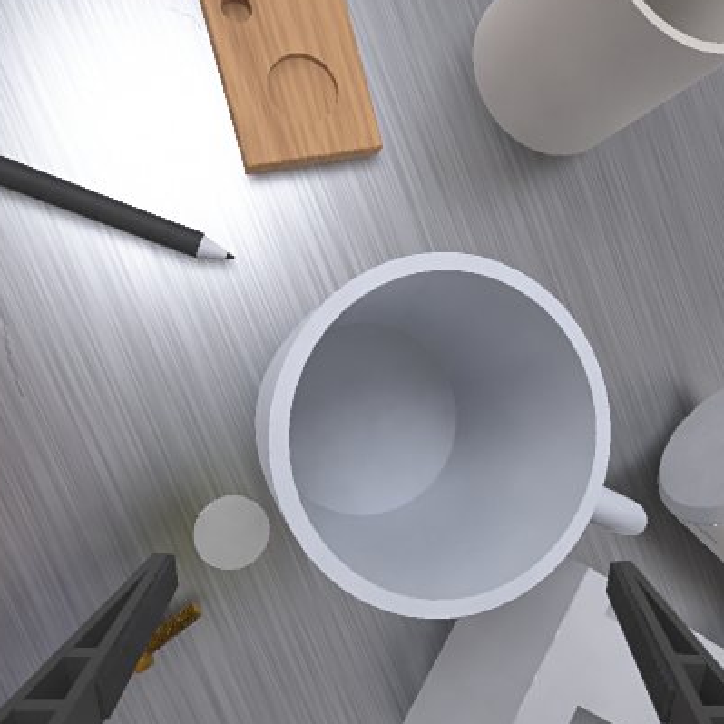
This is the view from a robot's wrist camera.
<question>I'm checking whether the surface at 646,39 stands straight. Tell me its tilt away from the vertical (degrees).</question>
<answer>0°</answer>
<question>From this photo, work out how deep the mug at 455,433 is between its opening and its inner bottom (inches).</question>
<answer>3.5 inches</answer>
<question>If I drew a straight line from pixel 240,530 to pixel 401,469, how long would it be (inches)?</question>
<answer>2.4 inches</answer>
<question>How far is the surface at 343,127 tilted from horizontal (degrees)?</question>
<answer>0°</answer>
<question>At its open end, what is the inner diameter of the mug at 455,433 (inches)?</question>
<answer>3.1 inches</answer>
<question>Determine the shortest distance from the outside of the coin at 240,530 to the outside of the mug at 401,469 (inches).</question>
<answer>0.4 inches</answer>
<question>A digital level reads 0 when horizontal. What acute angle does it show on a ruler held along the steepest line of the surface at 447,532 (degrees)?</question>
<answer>87°</answer>
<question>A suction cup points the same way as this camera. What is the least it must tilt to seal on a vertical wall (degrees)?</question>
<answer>77°</answer>
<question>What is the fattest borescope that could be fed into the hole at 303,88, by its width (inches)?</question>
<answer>1.0 inches</answer>
